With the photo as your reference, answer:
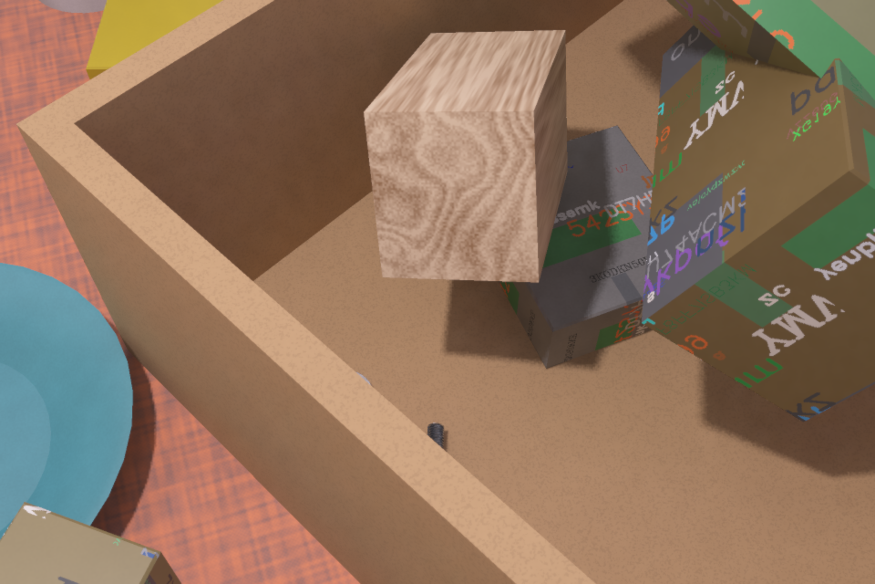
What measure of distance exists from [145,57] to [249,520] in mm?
154

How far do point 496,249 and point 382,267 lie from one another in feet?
0.122

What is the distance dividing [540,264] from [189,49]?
123 mm

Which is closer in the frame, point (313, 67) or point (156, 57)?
point (156, 57)

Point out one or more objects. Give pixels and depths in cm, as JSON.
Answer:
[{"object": "block", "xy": [470, 156], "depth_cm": 28.6}]

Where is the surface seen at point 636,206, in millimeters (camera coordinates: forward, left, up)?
(375, -75, 32)

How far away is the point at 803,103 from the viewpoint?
263 mm

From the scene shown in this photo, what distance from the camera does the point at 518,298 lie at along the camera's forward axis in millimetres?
369

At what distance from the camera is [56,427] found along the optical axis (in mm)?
349

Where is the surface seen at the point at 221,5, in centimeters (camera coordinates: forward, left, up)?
(30.4, 6.7, 8.8)

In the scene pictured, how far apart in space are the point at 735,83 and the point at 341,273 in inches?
6.51

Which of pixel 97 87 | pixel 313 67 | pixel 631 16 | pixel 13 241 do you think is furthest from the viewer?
pixel 631 16

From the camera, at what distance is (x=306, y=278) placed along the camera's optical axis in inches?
15.31

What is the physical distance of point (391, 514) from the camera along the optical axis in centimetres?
23.9

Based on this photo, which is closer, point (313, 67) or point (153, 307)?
point (153, 307)

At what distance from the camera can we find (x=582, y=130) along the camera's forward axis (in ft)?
1.426

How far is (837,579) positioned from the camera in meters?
0.320

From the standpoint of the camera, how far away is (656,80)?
1.484 ft
